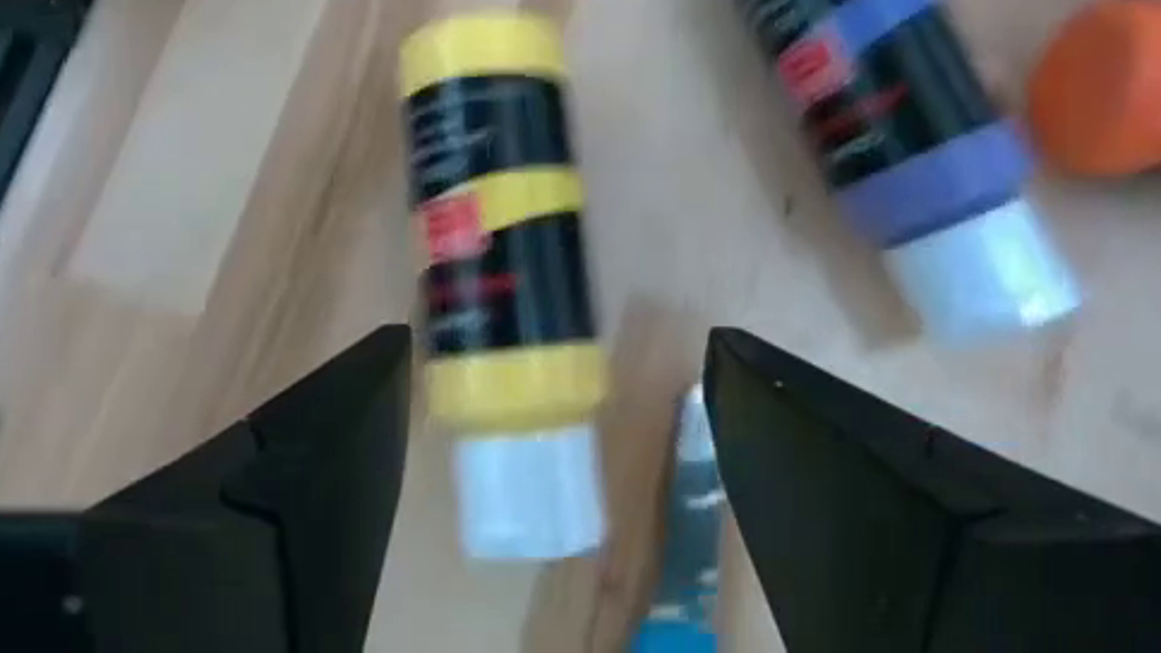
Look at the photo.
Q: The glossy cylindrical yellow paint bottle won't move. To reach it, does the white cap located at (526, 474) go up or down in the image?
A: Up
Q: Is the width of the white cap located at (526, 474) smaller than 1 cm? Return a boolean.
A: False
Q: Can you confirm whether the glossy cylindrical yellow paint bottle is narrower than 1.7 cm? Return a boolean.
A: False
